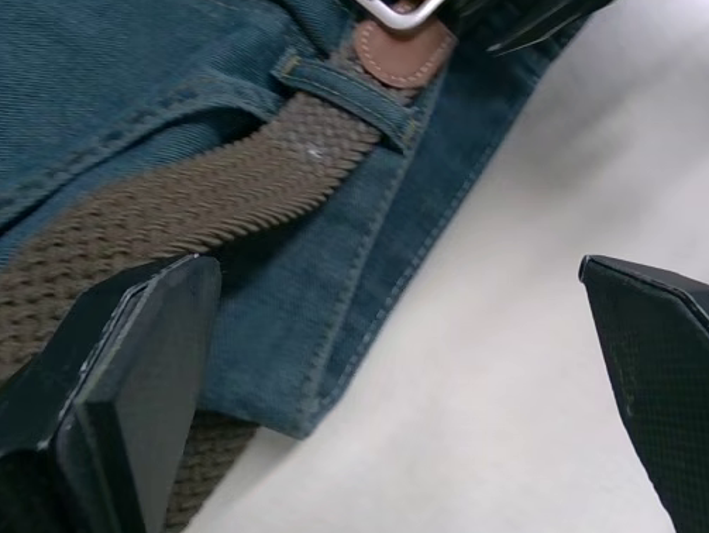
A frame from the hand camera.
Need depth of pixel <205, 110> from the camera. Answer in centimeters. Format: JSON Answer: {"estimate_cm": 16.4}
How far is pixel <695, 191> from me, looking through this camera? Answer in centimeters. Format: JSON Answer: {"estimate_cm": 24.2}
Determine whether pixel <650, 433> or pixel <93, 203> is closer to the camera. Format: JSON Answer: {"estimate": "pixel <650, 433>"}
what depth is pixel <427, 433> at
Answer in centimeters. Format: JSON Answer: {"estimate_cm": 18.1}
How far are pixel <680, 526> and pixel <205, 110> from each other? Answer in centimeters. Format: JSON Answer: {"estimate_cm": 15.0}
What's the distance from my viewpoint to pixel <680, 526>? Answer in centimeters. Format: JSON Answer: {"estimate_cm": 7.3}
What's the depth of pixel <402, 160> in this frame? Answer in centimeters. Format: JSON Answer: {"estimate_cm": 17.7}
